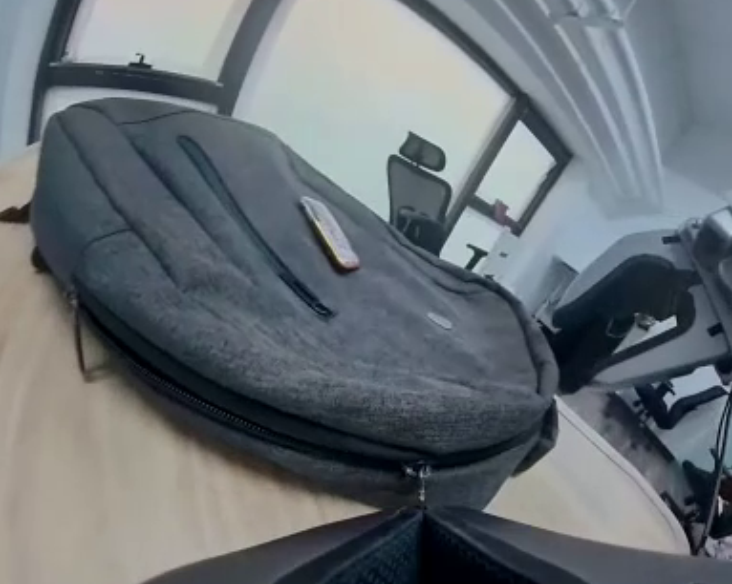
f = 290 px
Operator: Check if the surface at (559, 260) is closer to camera than the zipper track @ (218, 401). Yes or no?
Robot: No
Operator: Check if the surface at (566, 254) is closer to camera than the surface at (247, 397). Yes or no?
Robot: No
Operator: Check if the surface at (362, 125) is closer to camera than the surface at (195, 329). Yes or no?
Robot: No
Operator: Check if the surface at (411, 142) is closer to camera than the surface at (612, 464). Yes or no?
Robot: No
Operator: The surface at (362, 125) to the zipper track @ (218, 401), how far in centimetres? Round it. Don't use digits.
Robot: One hundred seventy-six centimetres
Operator: Estimate the real-world distance between the surface at (411, 142) and the surface at (247, 397). (in centimetres) Round it. Don't use digits.
Robot: One hundred eighty-four centimetres
